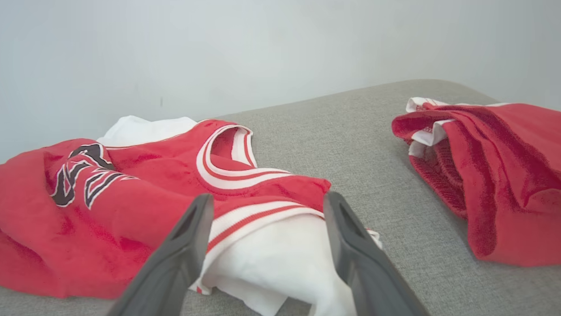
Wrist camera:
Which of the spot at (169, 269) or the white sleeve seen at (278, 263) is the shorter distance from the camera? spot at (169, 269)
